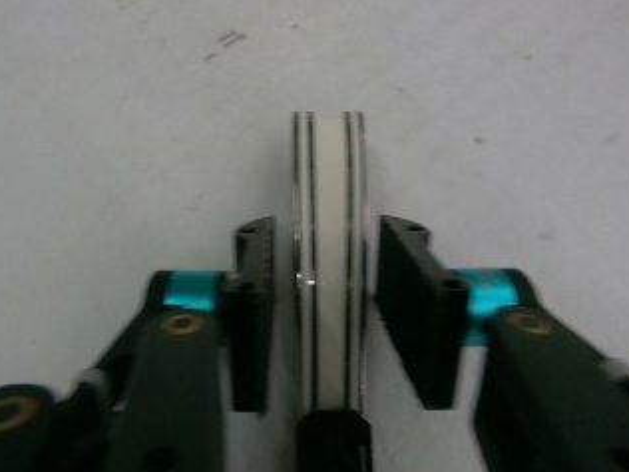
depth reading for the thin white striped strip @ [329, 257]	3 in
the thin white striped strip @ [329, 257] → the point at [206, 52] length	4 in
camera depth of the point at [14, 249]	4 in
the point at [478, 80] depth	5 in
the point at [329, 267] vs the point at [206, 52] closest	the point at [329, 267]
